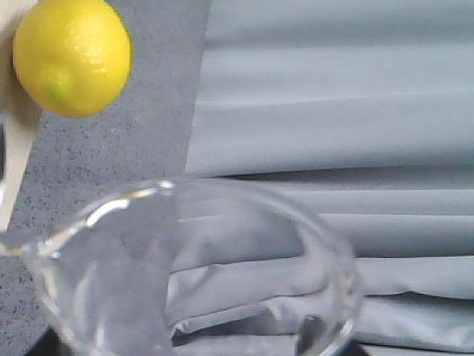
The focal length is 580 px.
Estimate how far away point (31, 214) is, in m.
0.394
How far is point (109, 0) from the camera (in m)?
0.499
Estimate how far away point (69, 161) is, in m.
0.441
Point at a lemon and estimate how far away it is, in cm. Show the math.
Pixel: (71, 38)
Edge pixels: (13, 54), (130, 54)
Apparent span = 130 − 13 = 117 px
Physical span ≈ 6.4 cm
Distance = focal length × physical span ÷ apparent span = 580 × 6.4 ÷ 117 = 31.7 cm
